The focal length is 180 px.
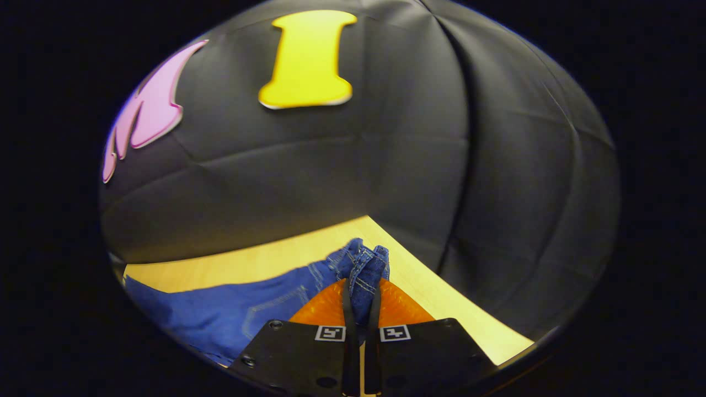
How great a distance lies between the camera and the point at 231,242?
0.269m

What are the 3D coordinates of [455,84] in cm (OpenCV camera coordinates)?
(21.0, -27.7, 24.0)

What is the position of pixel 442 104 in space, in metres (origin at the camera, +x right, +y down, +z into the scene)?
(0.173, -0.218, 0.264)

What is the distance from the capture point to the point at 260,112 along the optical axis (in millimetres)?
192

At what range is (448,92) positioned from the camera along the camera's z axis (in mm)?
248

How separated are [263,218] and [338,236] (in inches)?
5.67

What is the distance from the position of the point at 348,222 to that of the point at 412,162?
191 mm

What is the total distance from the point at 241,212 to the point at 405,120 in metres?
0.347

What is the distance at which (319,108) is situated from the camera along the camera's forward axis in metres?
0.232

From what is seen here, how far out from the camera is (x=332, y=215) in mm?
342

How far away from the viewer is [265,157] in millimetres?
232

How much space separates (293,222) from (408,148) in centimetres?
26.7

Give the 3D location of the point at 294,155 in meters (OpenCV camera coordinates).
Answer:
(-0.092, -0.083, 0.253)

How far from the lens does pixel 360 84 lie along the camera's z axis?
0.773 ft

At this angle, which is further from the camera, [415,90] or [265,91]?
[415,90]

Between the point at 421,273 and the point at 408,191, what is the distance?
0.201 meters

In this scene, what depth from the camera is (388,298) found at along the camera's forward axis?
0.097 metres

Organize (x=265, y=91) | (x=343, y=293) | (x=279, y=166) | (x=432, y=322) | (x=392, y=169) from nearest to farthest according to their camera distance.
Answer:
1. (x=432, y=322)
2. (x=343, y=293)
3. (x=265, y=91)
4. (x=279, y=166)
5. (x=392, y=169)

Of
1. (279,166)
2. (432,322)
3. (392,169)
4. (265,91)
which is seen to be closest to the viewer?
(432,322)

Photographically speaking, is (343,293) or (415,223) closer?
(343,293)

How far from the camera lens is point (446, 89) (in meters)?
0.244

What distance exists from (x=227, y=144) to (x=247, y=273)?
23.5cm

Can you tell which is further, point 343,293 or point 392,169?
point 392,169
